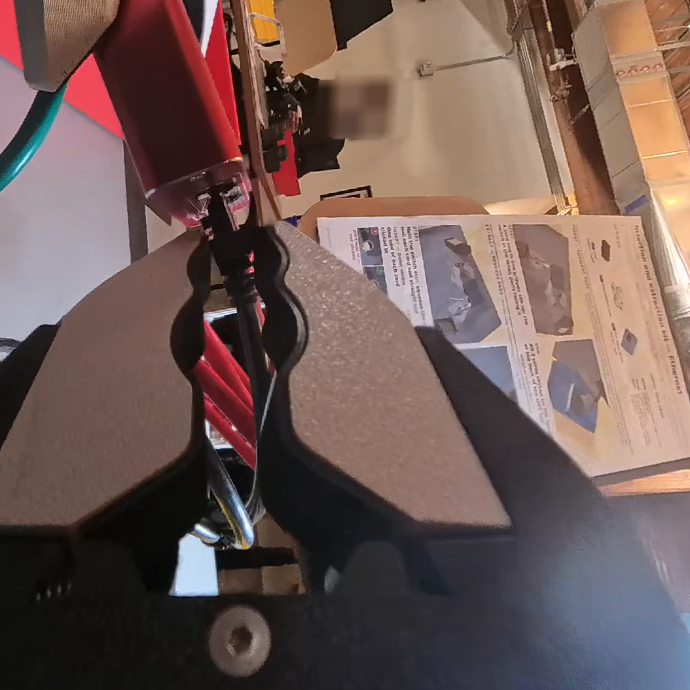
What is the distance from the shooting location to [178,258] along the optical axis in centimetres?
10.6

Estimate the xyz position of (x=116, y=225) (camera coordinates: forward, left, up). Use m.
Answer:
(0.401, 0.192, 0.100)

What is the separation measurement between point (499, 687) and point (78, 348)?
0.231 ft

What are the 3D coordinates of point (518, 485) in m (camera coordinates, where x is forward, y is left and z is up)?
(0.077, -0.021, -0.017)

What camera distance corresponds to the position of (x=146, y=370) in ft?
0.269

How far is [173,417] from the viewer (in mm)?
76

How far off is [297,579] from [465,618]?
11.441ft

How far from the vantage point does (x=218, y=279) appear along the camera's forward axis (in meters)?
0.167

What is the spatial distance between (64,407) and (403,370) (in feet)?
0.175

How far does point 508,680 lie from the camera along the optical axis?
5.6 centimetres

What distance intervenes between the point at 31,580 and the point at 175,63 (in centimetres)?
9.8

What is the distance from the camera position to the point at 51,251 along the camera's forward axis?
0.293m

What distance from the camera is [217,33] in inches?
18.13

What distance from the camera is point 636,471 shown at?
2.147ft

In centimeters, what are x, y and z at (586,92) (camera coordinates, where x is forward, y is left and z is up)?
(380.6, -159.2, 176.3)

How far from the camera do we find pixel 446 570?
0.218 feet
